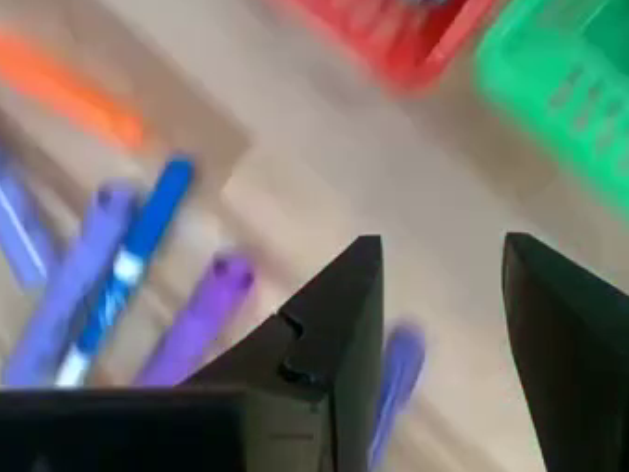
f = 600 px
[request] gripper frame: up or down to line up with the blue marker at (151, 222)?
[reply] In gripper coordinates, the vertical direction toward the blue marker at (151, 222) is down.
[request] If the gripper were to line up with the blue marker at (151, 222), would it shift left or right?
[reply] To bring the tool in line with the blue marker at (151, 222), nudge it left.
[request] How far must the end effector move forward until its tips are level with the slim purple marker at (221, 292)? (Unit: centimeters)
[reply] The approach-axis offset between the TCP and the slim purple marker at (221, 292) is 9.6 centimeters.
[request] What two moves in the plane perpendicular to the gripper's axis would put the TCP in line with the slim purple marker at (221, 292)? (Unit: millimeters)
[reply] The alignment correction needed for the slim purple marker at (221, 292) in gripper coordinates is 75 millimeters left and 72 millimeters down.
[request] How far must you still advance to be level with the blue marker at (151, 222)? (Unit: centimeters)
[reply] In the gripper's forward direction, the gap from the tips to the blue marker at (151, 222) measures 11.0 centimeters.
